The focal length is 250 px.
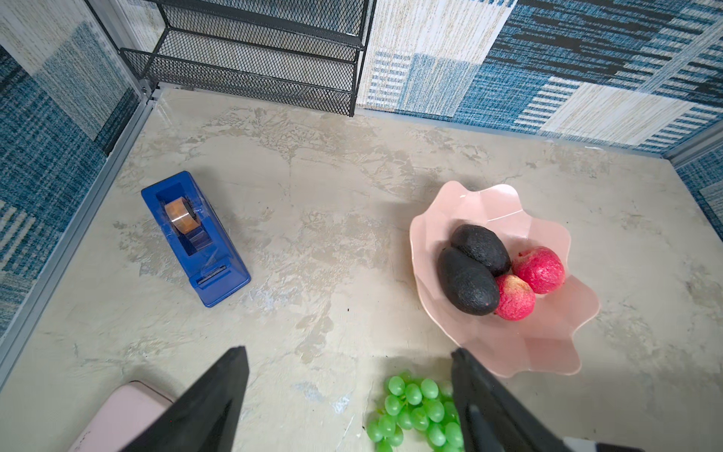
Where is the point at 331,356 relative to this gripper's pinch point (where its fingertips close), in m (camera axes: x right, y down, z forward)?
(-0.021, 0.111, 0.223)

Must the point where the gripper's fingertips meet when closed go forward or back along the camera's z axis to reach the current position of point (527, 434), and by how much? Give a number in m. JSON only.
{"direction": "back", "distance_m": 0.036}

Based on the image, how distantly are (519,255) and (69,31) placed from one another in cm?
72.4

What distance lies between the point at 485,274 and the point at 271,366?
286 millimetres

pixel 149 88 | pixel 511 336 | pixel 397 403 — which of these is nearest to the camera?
pixel 397 403

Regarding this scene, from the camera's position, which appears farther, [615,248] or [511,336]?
[615,248]

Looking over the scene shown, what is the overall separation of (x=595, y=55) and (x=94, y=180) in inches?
35.31

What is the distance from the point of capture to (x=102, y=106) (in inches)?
17.05

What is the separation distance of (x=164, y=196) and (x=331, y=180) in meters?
0.23

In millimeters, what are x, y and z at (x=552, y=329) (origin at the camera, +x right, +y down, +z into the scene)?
(269, 136, 334)

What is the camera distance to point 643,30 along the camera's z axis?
16.37 inches

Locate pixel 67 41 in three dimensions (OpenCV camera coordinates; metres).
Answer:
(-0.408, -0.241, 0.366)

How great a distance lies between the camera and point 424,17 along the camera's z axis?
41.6 centimetres

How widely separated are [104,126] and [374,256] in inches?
20.03

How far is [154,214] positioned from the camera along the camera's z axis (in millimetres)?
297

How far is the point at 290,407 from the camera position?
11.37 inches

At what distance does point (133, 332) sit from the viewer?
29.9 centimetres

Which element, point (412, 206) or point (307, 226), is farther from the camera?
point (412, 206)

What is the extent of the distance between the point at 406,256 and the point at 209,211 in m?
0.28

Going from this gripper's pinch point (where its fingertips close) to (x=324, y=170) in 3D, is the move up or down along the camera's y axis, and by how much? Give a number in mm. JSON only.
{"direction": "up", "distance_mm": 129}

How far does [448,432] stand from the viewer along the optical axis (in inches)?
10.89

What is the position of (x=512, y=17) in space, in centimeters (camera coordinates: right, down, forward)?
(26.7, -30.4, 41.0)

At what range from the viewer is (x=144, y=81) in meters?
0.49

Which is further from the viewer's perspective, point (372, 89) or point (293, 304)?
point (372, 89)

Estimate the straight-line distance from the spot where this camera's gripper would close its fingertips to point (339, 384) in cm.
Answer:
25.2

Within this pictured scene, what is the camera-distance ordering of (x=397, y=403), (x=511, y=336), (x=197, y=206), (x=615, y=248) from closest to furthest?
1. (x=397, y=403)
2. (x=197, y=206)
3. (x=511, y=336)
4. (x=615, y=248)

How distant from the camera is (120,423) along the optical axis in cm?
24.0
